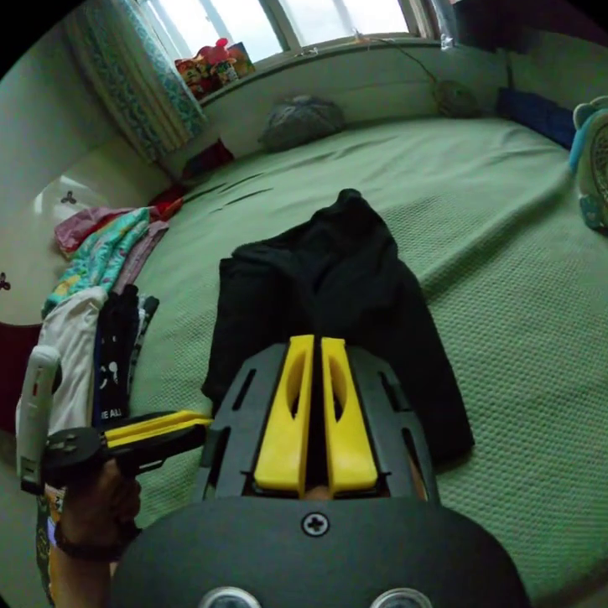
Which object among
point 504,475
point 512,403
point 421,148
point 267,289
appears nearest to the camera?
point 504,475

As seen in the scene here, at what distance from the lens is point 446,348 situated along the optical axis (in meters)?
0.251

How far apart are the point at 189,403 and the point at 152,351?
0.665 feet

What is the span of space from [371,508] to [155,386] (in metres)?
0.498

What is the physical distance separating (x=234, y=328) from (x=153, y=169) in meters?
1.834

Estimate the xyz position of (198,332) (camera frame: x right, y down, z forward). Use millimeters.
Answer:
(-212, 50, 447)

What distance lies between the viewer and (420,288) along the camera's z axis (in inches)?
11.41

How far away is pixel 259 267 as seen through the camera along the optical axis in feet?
1.495

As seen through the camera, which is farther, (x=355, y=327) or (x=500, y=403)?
(x=355, y=327)

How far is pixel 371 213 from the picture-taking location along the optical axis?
1.335 feet

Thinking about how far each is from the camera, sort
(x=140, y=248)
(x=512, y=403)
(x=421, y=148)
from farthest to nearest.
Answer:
(x=140, y=248), (x=421, y=148), (x=512, y=403)

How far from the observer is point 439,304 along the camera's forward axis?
29.2 cm

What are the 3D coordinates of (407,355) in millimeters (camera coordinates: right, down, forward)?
(123, 58, 259)

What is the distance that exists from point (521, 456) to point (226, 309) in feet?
1.649

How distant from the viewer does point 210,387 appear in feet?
1.136

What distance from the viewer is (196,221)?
0.924 metres

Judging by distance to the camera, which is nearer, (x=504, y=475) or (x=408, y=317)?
(x=504, y=475)

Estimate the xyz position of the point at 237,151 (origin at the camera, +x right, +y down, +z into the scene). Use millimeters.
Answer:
(-465, -1061, 1452)

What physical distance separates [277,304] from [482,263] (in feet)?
1.106

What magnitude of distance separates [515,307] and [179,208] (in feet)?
4.862

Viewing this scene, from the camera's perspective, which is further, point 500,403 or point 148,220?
point 148,220

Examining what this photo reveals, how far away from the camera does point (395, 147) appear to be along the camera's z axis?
76.8 cm

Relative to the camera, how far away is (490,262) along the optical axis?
293 millimetres
